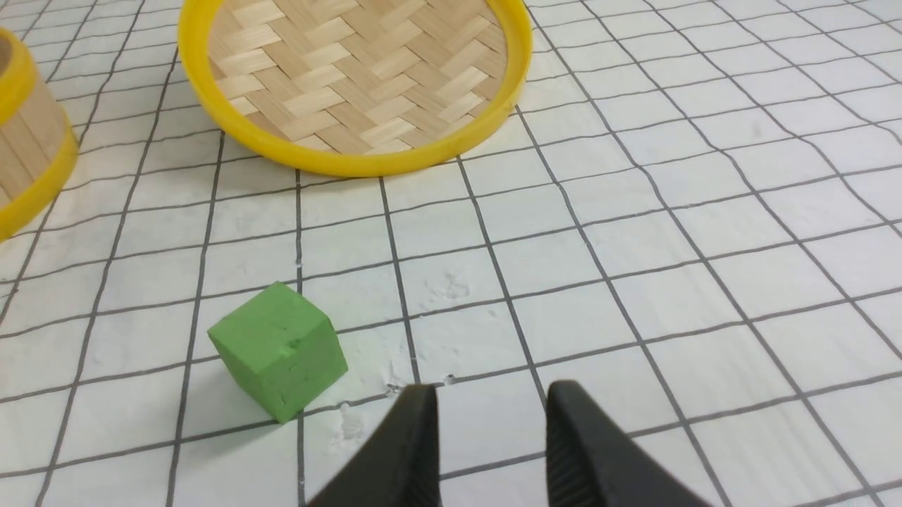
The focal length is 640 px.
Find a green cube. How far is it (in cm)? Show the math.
Pixel: (279, 348)
Edge pixels: (243, 304), (320, 393)
Span in pixels = sqrt((320 - 243)**2 + (393 - 304)**2) = 118 px
Real span ~ 4.5 cm
Distance from the camera = focal length * real span / span in pixels = 640 * 4.5 / 118 = 24.4 cm
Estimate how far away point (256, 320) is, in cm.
23.6
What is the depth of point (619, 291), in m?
0.284
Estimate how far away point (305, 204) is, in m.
0.349
